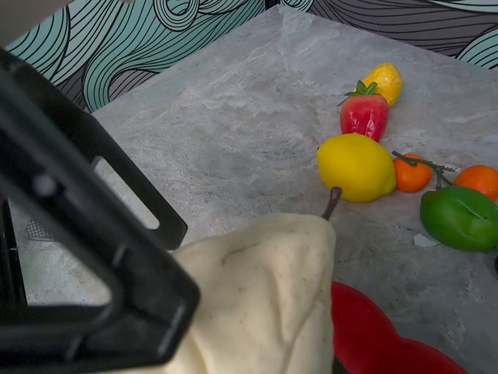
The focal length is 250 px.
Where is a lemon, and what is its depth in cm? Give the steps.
Position in the image: (356, 167)
Endpoints: (345, 134), (366, 201)
Size in the image = sqrt((366 - 345)^2 + (201 - 134)^2) = 70 px
True size: about 7.6 cm
Distance = focal length * true size / size in the image = 250 * 7.6 / 70 = 27.1 cm
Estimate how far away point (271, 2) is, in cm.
65.7
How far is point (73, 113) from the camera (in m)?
0.121
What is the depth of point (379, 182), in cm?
26.3
